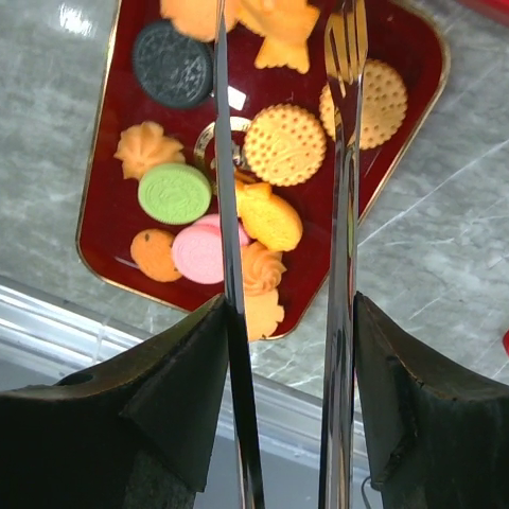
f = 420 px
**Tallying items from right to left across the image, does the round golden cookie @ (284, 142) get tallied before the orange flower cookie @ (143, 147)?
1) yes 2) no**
1

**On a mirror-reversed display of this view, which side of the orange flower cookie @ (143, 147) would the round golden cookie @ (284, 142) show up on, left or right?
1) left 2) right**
1

